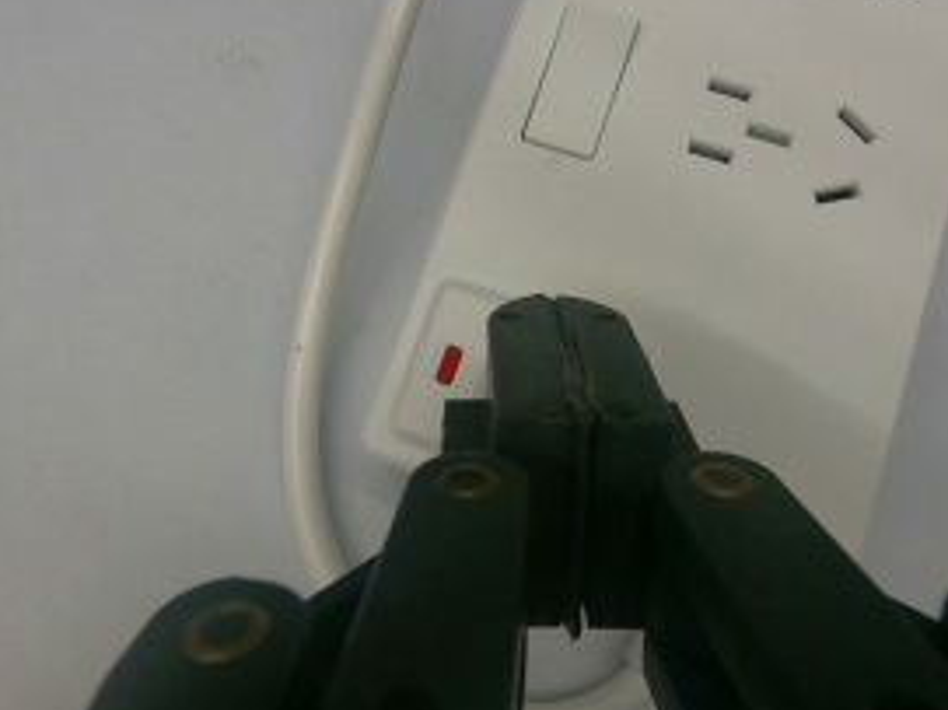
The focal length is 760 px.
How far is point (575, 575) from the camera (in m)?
0.079
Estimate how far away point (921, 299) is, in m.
0.128
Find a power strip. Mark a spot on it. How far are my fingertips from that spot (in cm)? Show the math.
Where the fingertips would meet: pixel (544, 372), depth ≈ 11.2 cm
Power strip: pixel (711, 166), depth ≈ 13.3 cm
Ahead = object depth - fingertip depth = 13.3 - 11.2 = 2.1 cm
Right of the fingertips ≈ 3.1 cm
Down from the fingertips ≈ -3.5 cm
Distance = √(ahead² + right² + down²) = √(2.1² + 3.1² + (-3.5)²) = 5.1 cm
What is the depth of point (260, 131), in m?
0.166
